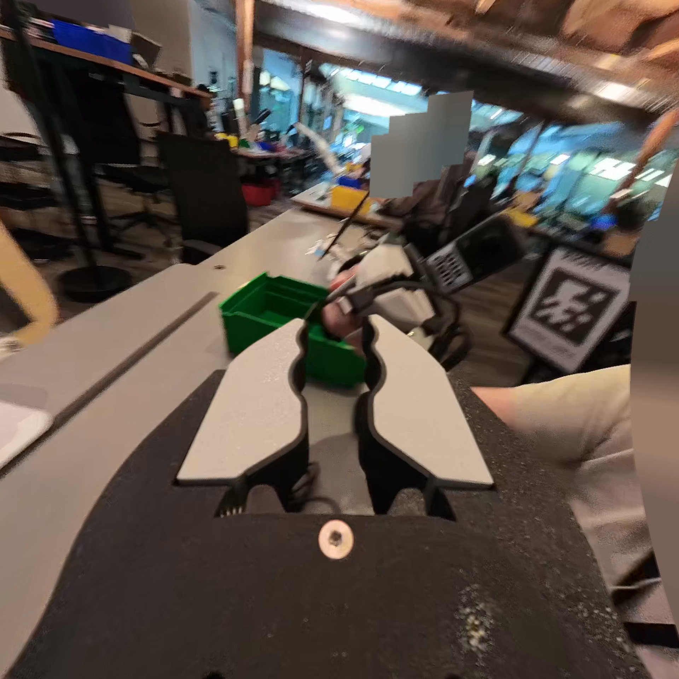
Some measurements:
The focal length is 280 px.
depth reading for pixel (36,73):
125 cm
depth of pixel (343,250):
115 cm
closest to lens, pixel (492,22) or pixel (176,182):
Pixel (176,182)
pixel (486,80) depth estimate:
464 cm
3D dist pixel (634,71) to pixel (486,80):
191 cm
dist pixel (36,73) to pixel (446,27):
537 cm
